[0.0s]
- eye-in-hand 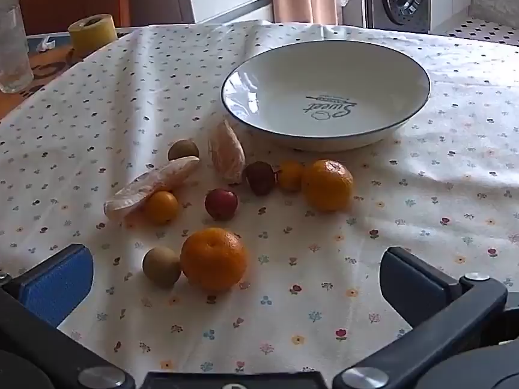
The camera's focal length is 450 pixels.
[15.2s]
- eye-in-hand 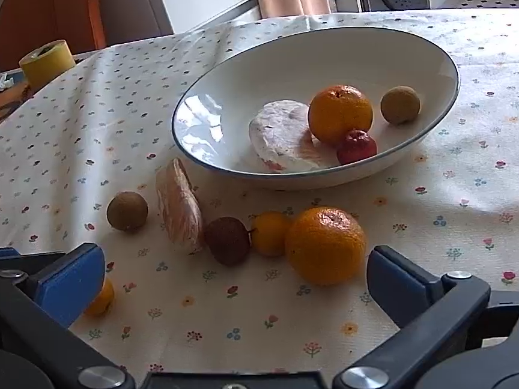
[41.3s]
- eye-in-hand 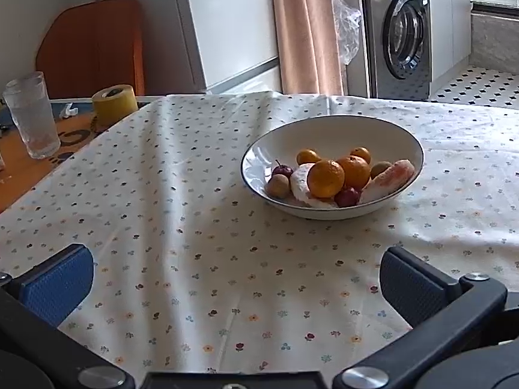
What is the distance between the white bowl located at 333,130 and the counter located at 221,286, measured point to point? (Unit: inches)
10.5 inches

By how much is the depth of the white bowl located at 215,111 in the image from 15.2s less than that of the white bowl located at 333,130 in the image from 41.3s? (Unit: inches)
8.5 inches

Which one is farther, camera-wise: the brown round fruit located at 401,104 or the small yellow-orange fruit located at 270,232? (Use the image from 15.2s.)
The brown round fruit

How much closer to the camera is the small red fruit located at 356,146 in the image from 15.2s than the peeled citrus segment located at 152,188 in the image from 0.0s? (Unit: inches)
3.2 inches

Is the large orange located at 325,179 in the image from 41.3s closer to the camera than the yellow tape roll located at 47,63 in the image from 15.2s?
Yes

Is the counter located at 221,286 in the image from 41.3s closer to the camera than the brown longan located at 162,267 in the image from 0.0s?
No

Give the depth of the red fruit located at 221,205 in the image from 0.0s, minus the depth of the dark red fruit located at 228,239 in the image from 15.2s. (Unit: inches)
4.0 inches

